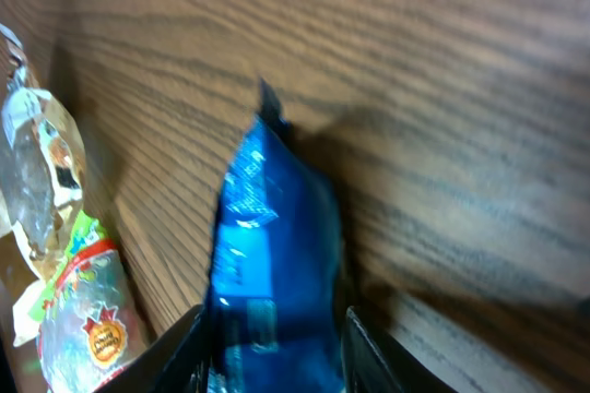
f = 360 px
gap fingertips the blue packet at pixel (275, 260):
1 in.
